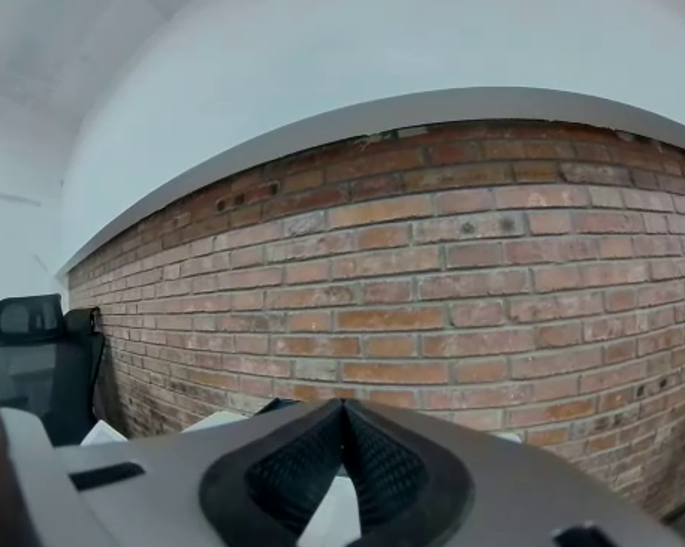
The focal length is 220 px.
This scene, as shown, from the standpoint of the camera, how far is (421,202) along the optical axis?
1.517 ft

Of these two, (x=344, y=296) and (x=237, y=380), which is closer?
(x=344, y=296)

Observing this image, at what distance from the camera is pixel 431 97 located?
13.63 inches

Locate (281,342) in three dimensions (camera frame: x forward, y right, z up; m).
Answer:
(0.536, -0.151, -0.172)

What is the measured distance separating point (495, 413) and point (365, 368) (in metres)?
0.304

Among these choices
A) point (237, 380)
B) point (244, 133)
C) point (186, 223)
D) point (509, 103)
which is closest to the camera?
point (509, 103)

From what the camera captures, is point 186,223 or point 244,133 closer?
point 244,133

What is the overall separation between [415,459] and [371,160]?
0.552 meters

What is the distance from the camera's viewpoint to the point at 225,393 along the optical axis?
586mm

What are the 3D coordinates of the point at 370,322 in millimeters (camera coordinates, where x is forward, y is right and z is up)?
(474, 59, -104)

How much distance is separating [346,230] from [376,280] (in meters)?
0.131

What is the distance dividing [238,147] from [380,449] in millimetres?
577

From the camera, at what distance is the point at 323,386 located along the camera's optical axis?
1.623 feet

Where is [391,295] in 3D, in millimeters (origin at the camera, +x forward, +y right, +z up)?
(466, 102, -45)

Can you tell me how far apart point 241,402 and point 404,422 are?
66.0 cm

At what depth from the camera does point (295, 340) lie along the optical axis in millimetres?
525

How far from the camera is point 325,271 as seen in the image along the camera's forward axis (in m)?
0.515

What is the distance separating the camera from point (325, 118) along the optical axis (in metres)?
0.402

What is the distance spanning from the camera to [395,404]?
44.1 centimetres

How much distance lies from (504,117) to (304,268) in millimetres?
563

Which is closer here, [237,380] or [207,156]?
[207,156]

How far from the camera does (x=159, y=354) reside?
70.6cm

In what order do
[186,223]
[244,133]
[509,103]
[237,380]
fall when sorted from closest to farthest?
[509,103] < [244,133] < [237,380] < [186,223]
